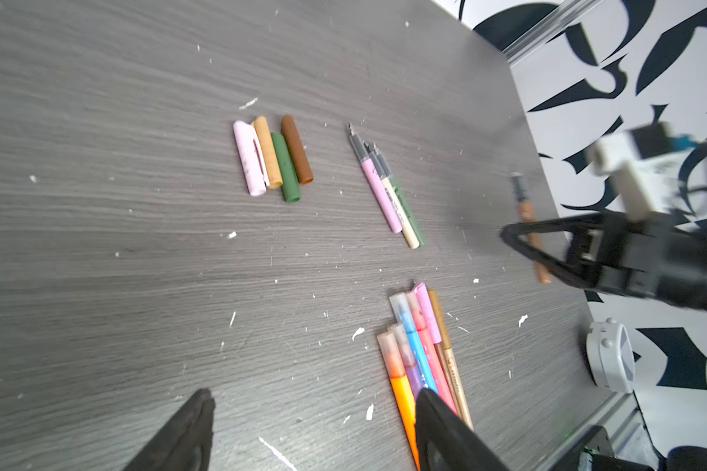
Question: how far sideways is the brown pen seen at (444, 344) from the tool tip
Answer: right 0.139 meters

Question: Project the fingertip-to-brown pen seen at (444, 344) vector onto the approach axis: how long is it?
Answer: 0.157 meters

